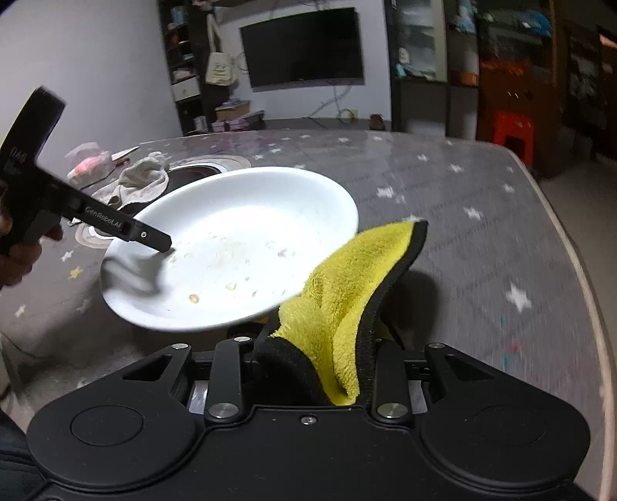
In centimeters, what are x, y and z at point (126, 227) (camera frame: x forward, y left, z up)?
(20.0, 14.7, 2.3)

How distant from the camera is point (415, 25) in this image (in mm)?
1340

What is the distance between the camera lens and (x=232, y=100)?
242.2 centimetres

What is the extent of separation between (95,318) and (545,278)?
0.411m

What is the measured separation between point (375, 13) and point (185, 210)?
228.1cm

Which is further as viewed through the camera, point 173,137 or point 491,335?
point 173,137

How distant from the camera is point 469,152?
43.2cm

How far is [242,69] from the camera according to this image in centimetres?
221.6

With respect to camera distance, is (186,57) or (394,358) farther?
(186,57)

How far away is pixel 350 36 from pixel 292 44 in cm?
49.4

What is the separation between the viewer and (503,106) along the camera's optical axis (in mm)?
1574

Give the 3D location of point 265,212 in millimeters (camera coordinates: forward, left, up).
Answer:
(290, 44, 44)

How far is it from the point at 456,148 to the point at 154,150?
781 millimetres

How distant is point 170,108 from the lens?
7.504 ft

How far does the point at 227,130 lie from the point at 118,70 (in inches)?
46.23

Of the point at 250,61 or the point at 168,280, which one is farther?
the point at 250,61

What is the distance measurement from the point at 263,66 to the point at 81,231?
2400 millimetres

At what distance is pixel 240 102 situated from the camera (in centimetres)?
238.7

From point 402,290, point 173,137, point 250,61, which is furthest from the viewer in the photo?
point 173,137

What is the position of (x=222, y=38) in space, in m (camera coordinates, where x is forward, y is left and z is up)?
(2.042, 0.803, 2.029)

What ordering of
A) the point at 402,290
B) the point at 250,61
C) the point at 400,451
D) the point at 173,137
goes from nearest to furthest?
1. the point at 400,451
2. the point at 402,290
3. the point at 250,61
4. the point at 173,137

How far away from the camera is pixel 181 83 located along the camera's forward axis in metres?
2.158

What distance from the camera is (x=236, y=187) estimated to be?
11.87 inches
